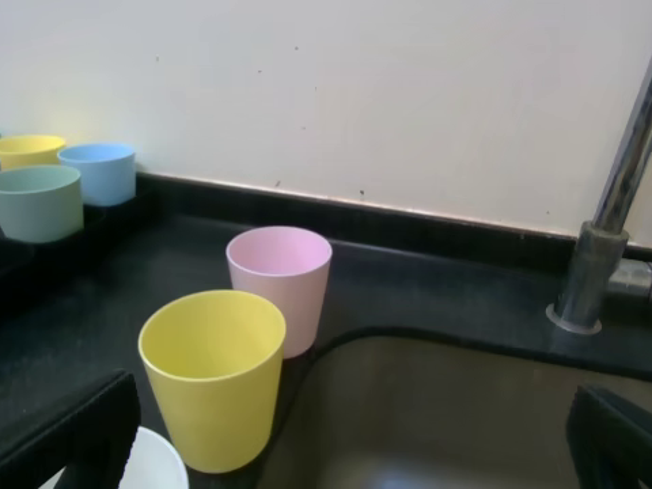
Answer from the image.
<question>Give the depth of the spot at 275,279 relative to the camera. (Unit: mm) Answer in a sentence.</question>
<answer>From the lens, the spot at 275,279 is about 292 mm away.</answer>
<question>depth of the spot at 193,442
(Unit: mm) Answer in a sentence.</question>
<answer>The spot at 193,442 has a depth from the camera of 235 mm.</answer>
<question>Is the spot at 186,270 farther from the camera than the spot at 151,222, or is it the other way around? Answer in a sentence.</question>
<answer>Of the spot at 186,270 and the spot at 151,222, the more distant from the viewpoint is the spot at 151,222.</answer>
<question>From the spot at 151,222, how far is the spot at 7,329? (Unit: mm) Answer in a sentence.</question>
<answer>The distance of the spot at 151,222 from the spot at 7,329 is about 205 mm.</answer>
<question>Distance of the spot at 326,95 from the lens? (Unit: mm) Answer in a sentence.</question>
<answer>Looking through the camera, the spot at 326,95 is about 465 mm away.</answer>
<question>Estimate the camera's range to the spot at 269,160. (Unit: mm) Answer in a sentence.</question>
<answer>The camera is separated from the spot at 269,160 by 512 mm.</answer>
